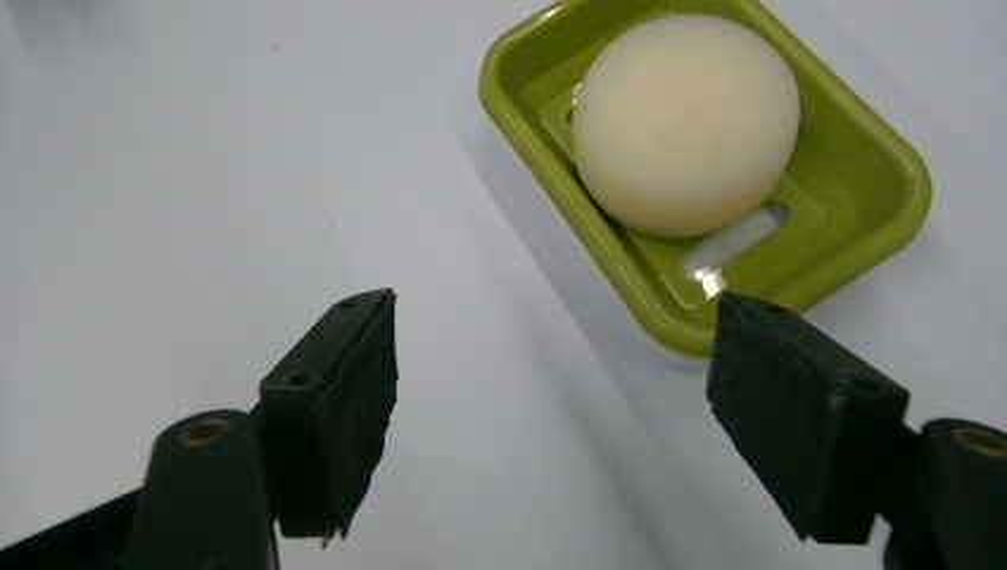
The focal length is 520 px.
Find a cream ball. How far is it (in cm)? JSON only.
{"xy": [687, 108], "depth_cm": 14.9}
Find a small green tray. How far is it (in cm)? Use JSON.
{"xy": [851, 193], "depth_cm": 16.3}
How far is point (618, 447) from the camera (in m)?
0.17
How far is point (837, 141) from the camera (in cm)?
16.1
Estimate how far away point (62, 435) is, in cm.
19.9
